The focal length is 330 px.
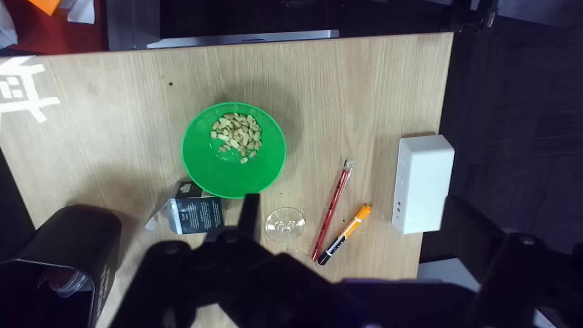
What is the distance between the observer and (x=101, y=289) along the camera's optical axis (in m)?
0.49

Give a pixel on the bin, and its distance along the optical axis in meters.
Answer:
[86,227], 0.513 meters

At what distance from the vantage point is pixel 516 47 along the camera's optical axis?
1.43 metres

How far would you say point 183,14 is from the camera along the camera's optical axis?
1162 millimetres

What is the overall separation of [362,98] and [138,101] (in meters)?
0.37

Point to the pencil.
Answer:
[329, 213]

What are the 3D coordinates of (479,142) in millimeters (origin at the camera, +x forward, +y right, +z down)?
(1586, 895, -108)

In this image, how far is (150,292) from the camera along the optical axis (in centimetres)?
8.8

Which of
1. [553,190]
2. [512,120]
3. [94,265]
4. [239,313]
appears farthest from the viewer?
[553,190]

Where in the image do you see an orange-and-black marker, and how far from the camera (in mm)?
(345, 234), 680 mm

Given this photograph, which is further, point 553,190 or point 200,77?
point 553,190

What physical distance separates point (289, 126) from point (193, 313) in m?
0.48

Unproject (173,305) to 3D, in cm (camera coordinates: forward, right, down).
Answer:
(8.5, -3.0, 3.6)

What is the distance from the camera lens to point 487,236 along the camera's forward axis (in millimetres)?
127

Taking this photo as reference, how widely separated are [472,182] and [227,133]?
150.9 cm

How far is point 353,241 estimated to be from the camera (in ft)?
2.31

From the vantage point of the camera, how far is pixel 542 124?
1597mm

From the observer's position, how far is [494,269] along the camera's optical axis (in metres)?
0.09

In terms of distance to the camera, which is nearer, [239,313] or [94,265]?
[239,313]

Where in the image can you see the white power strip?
(425, 185)

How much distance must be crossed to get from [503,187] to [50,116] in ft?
6.19
